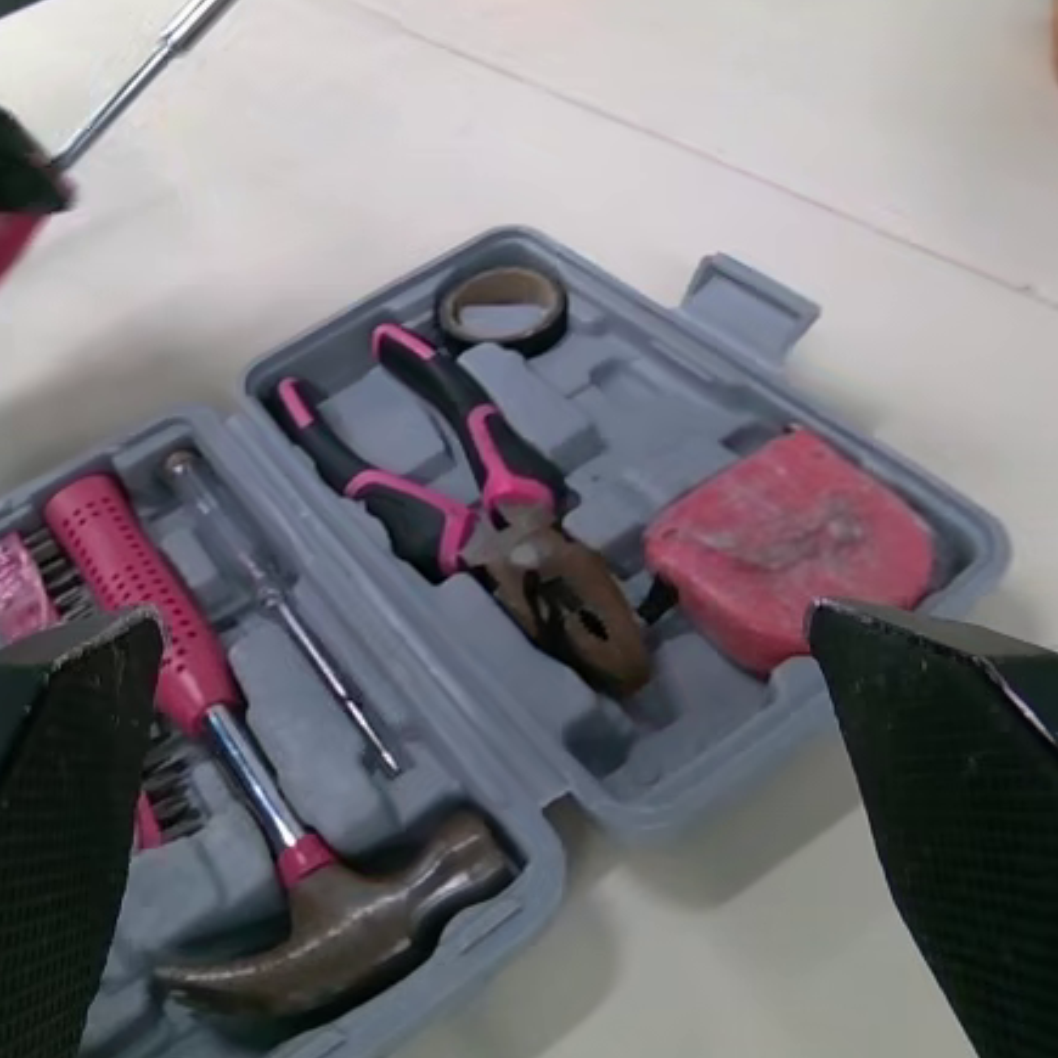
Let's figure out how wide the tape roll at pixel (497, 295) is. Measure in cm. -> 4.3 cm
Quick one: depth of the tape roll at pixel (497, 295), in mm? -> 325 mm
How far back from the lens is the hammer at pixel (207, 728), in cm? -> 23.2 cm
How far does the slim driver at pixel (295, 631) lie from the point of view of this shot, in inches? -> 9.6 in
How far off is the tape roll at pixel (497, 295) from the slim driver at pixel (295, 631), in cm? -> 14.8 cm
